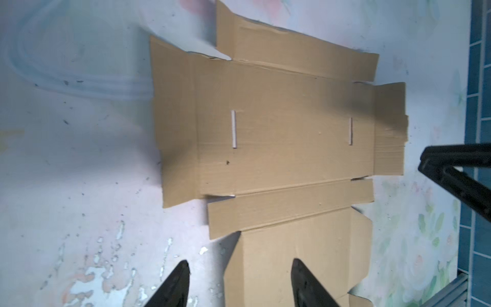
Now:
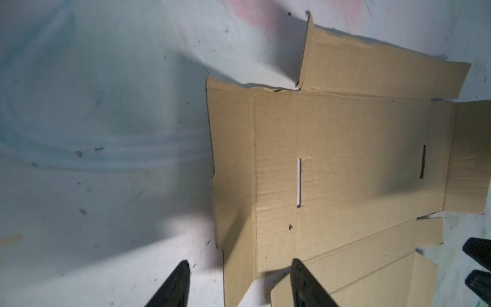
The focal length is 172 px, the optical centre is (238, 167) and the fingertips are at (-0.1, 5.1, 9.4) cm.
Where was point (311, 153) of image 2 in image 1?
[243, 107]
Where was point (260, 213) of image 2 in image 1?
[201, 146]
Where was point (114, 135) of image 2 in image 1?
[91, 74]
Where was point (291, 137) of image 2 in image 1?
[225, 93]
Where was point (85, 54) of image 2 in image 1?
[74, 20]
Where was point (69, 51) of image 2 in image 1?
[63, 17]
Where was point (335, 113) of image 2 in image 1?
[263, 81]
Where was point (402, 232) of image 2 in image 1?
[337, 188]
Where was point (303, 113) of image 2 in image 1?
[235, 77]
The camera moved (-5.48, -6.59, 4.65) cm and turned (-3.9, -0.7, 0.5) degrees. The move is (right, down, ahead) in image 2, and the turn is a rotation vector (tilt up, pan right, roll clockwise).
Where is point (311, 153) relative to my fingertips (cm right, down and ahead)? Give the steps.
Match in image 1: (243, 107)
Lens distortion: small
Without the rotation = (243, 107) rotated by (3.9, 0.7, -0.5) degrees = (245, 93)
Parallax in x = 245 − 311 = -66 px
Pixels from centre = 245 − 238 = 7 px
Depth = (focal length × move right − pixels from centre × move ahead) ÷ parallax = (172 × (-5.48) − 7 × 4.65) ÷ (-66) = (-942.56 − 32.55) ÷ (-66) = -975.11 ÷ (-66) = 14.8 cm
Right of the camera = (x − centre x) × depth ÷ focal length = (311 − 238) × 14.8 ÷ 172 = 6.3 cm
Down from the camera = (y − centre y) × depth ÷ focal length = (153 − 167) × 14.8 ÷ 172 = -1.2 cm
From the fingertips = (right, down, depth) − fingertips = (6.3, -1.2, 14.8) − (-0.1, 5.1, 9.4) = (6.4, -6.3, 5.4) cm
Would closing now pinch that exact spot? no
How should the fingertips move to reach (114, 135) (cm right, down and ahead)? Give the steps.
Match in image 1: (91, 74)
Lens distortion: small, but non-square pixels can throw off triangulation
Estimated depth ≈ 9.5 cm
Right of the camera = (x − centre x) × depth ÷ focal length = (114 − 238) × 9.5 ÷ 172 = -6.8 cm
Down from the camera = (y − centre y) × depth ÷ focal length = (135 − 167) × 9.5 ÷ 172 = -1.8 cm
From the fingertips = (right, down, depth) − fingertips = (-6.8, -1.8, 9.5) − (-0.1, 5.1, 9.4) = (-6.7, -6.9, 0.1) cm
Would closing now pinch that exact spot? no
